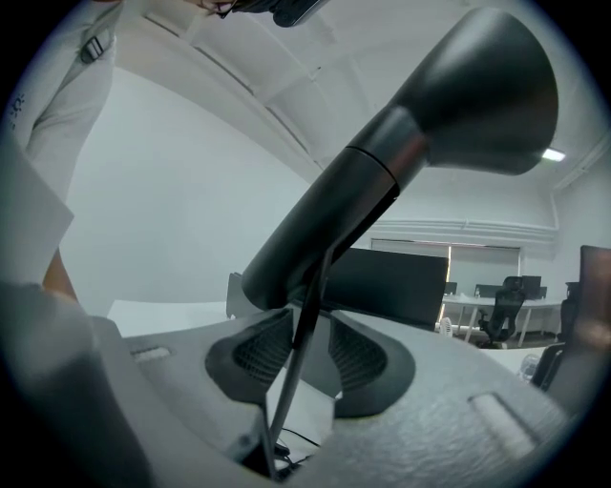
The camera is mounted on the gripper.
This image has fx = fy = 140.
How far back from pixel column 264, row 319 is pixel column 261, row 174 along the optical axis? Answer in a sentence.
=> Taking pixel column 264, row 319 as the reference, pixel column 261, row 174 is farther away by 1.65 m.
distance pixel column 253, row 201 and pixel column 327, row 242
Answer in a sentence.
=> Pixel column 253, row 201 and pixel column 327, row 242 are 1.75 m apart.
How far back from the lens is pixel column 284, row 190? Answer in a sentence.
=> The distance between the lens and pixel column 284, row 190 is 2.07 m.
Depth reading at pixel column 342, row 198? Answer in a sentence.
=> In this image, the depth of pixel column 342, row 198 is roughly 0.09 m.
how about pixel column 329, row 111, is it farther than 0.9 m from the camera
Yes or no?
=> yes
Tell me the distance between the camera and pixel column 327, row 242. Answer in a sentence.
=> The estimated depth of pixel column 327, row 242 from the camera is 0.10 m.
From the camera, how far is pixel column 253, row 201? Answer in a sentence.
=> Pixel column 253, row 201 has a depth from the camera of 1.64 m.
If you stretched a string from pixel column 261, row 174 straight to pixel column 329, row 111, how long would it be? Answer in a sentence.
=> The vector from pixel column 261, row 174 to pixel column 329, row 111 has a length of 1.68 m.
